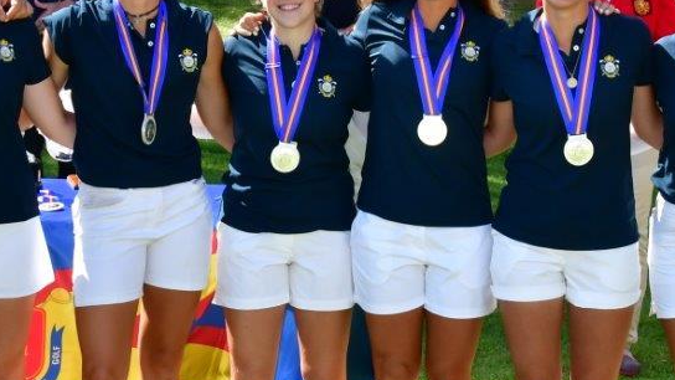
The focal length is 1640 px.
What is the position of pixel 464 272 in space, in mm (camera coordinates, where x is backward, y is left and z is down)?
(-4731, -367, 238)

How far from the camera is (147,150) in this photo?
479 centimetres

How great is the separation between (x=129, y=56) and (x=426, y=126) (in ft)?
2.94

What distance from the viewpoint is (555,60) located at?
462 centimetres

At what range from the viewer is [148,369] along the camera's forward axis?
16.4 feet

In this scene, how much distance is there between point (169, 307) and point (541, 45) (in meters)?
1.35

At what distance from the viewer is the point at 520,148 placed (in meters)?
4.63

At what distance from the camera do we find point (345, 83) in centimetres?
480

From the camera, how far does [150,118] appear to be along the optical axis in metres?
4.76

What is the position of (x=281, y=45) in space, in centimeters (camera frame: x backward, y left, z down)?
(-487, 17, -43)

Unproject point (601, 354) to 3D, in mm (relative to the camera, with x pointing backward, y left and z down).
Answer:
(-4708, -760, 474)

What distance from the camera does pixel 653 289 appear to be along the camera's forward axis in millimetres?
4608

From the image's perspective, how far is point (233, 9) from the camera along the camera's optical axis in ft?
65.0

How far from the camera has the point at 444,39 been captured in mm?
4769

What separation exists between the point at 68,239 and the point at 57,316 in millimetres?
284

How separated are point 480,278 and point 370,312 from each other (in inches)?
14.0

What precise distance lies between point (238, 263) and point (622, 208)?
113 centimetres
